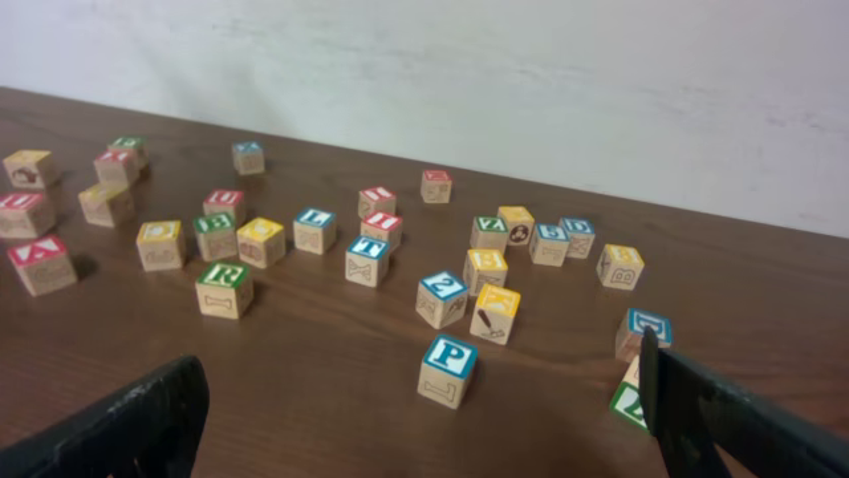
The left/right gap between the gripper fingers and the red-lettered cube near <40, 258> measures 28cm to the left.
Moving straight along its axis, the tool tip reaches the level of the red-lettered cube near <40, 258> after 21cm.
